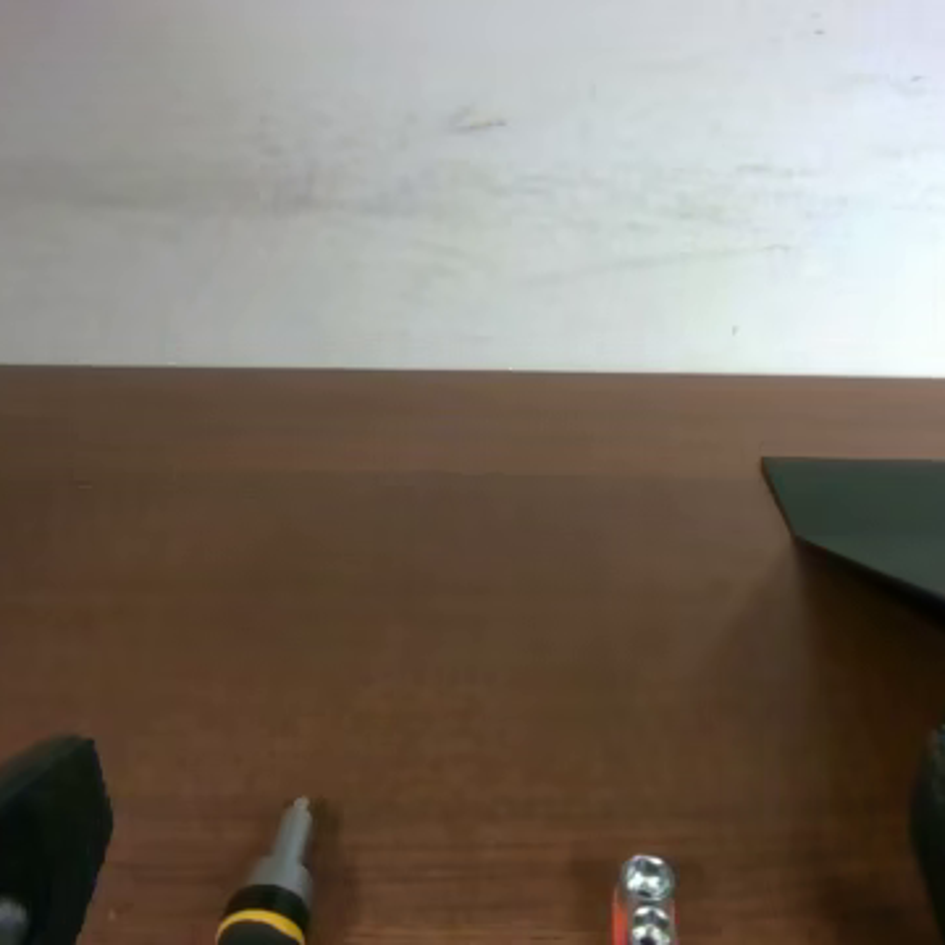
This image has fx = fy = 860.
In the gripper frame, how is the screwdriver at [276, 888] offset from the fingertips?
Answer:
Left: 68 mm, then down: 143 mm, then forward: 97 mm
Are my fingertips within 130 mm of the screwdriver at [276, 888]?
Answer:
No
